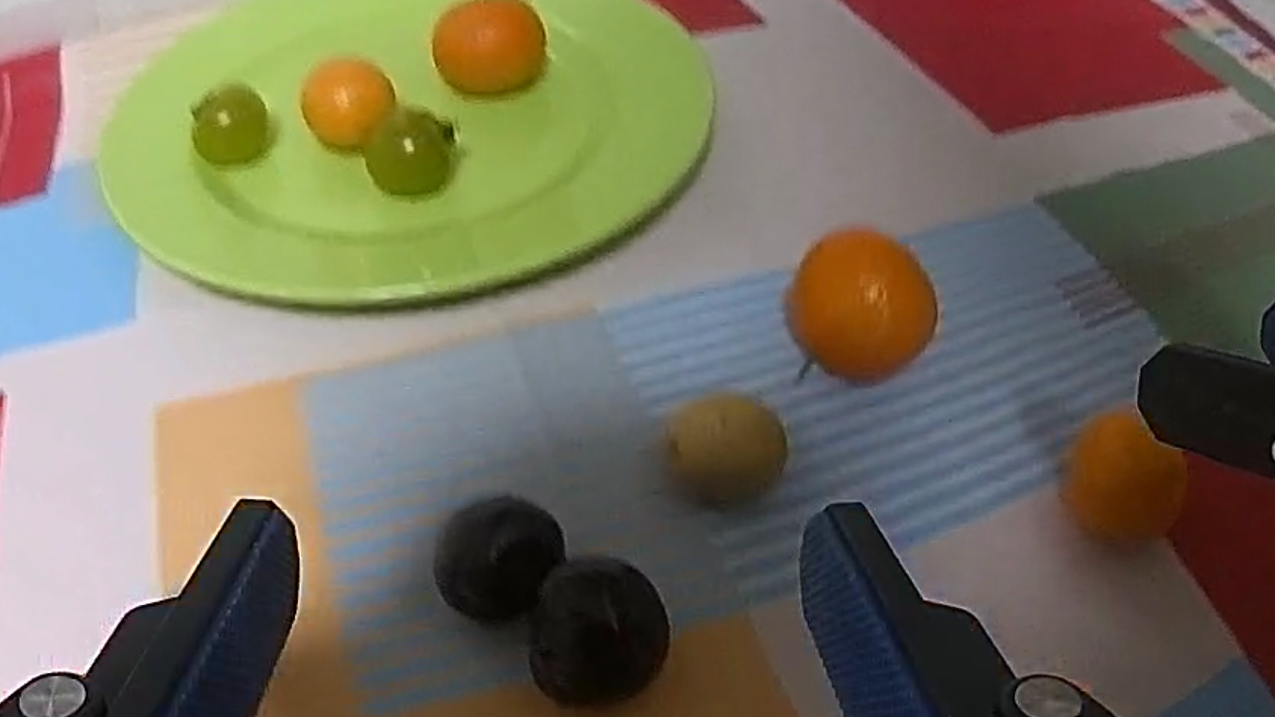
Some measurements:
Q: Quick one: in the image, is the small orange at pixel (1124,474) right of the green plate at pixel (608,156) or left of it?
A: Right
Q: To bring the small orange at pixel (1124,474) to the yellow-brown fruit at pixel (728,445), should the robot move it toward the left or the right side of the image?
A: Left
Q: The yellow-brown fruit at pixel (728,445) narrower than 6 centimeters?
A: Yep
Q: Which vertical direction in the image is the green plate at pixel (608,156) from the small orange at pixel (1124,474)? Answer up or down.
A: Up
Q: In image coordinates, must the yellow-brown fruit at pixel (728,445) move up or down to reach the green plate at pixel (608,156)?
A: Up
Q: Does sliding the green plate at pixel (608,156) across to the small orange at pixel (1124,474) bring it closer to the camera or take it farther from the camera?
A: Closer
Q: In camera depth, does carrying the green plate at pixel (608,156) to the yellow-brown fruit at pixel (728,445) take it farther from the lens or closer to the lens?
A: Closer
